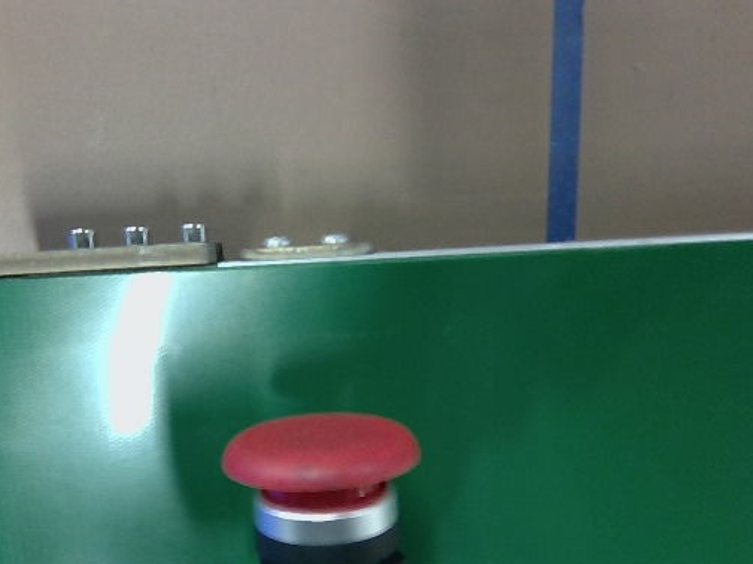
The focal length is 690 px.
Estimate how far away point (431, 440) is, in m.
0.180
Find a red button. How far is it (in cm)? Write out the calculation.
Position in the image: (321, 457)
Edges: (224, 451), (419, 456)
Apparent size = √((419 - 224)² + (456 - 451)²) = 195 px
Actual size ≈ 4.0 cm
Depth = focal length × actual size / apparent size = 690 × 4.0 / 195 = 14.2 cm
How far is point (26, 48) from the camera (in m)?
0.227
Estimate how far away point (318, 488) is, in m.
0.130
